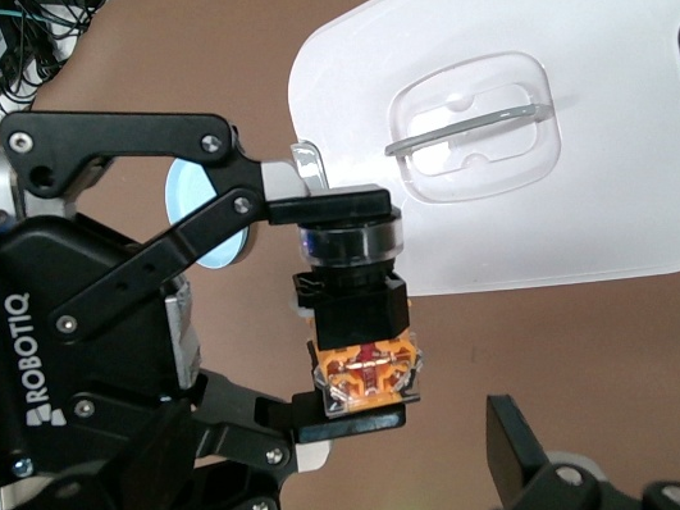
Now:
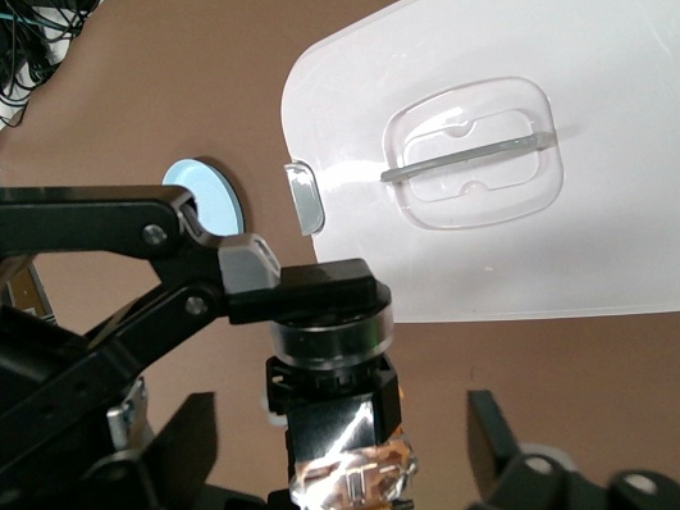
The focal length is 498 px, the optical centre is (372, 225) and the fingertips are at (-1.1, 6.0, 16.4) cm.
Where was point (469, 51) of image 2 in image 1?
[469, 29]
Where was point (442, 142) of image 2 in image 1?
[444, 117]
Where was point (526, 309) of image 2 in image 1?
[526, 277]
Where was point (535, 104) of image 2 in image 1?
[534, 77]
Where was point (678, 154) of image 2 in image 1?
[668, 120]
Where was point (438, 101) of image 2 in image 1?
[441, 78]
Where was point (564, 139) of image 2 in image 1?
[561, 109]
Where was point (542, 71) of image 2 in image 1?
[539, 45]
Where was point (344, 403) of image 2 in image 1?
[362, 300]
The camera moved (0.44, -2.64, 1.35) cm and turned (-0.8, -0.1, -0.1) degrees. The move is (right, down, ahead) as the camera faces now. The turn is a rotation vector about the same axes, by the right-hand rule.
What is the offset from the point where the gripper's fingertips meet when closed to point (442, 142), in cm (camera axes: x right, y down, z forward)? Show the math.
Match in image 1: (444, 117)
Lens distortion: small
With the camera's turn undone = (444, 117) rotated by (0.8, 0.1, 0.1) degrees = (445, 110)
Disparity in y = 110 - 142 = -32 px
Pixels from centre = 110 - 225 = -115 px
Depth = (focal length * move down - pixels from centre * move ahead) / disparity = (498 * (-2.64) - (-115) * 1.35) / (-32) = (-1314.72 - (-155.25)) / (-32) = -1159.47 / (-32) = 36.2 cm
Right of the camera = (x - centre x) * depth / focal length = (442 - 372) * 36.2 / 498 = 5.1 cm
Down from the camera = (y - centre y) * depth / focal length = (142 - 225) * 36.2 / 498 = -6.0 cm
Offset = (right, down, depth) - fingertips = (5.1, -6.0, 36.2) - (-1.1, 6.0, 16.4) = (6.2, -12.0, 19.8) cm
Would closing now pinch that exact spot? no
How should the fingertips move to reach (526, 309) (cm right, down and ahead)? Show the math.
Match in image 1: (526, 277)
Lens distortion: small
With the camera's turn undone = (526, 277) rotated by (0.8, 0.1, 0.1) degrees = (527, 270)
Disparity in y = 270 - 309 = -39 px
Pixels from centre = 270 - 225 = 45 px
Depth = (focal length * move down - pixels from centre * move ahead) / disparity = (498 * (-2.64) - 45 * 1.35) / (-39) = (-1314.72 - 60.75) / (-39) = -1375.47 / (-39) = 35.3 cm
Right of the camera = (x - centre x) * depth / focal length = (526 - 372) * 35.3 / 498 = 10.9 cm
Down from the camera = (y - centre y) * depth / focal length = (309 - 225) * 35.3 / 498 = 6.0 cm
Offset = (right, down, depth) - fingertips = (10.9, 6.0, 35.3) - (-1.1, 6.0, 16.4) = (12.0, 0.0, 18.9) cm
Would closing now pinch that exact spot? no
